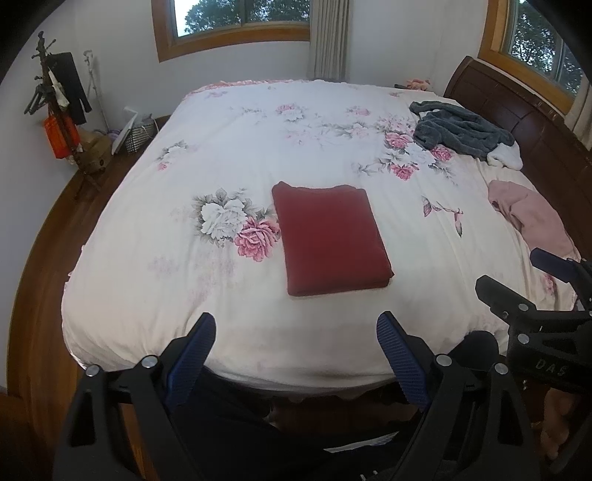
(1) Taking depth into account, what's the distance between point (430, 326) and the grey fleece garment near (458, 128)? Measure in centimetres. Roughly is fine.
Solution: Roughly 100 cm.
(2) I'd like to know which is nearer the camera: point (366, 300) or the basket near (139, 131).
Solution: Going with point (366, 300).
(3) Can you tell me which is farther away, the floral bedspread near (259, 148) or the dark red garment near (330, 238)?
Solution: The floral bedspread sits farther back.
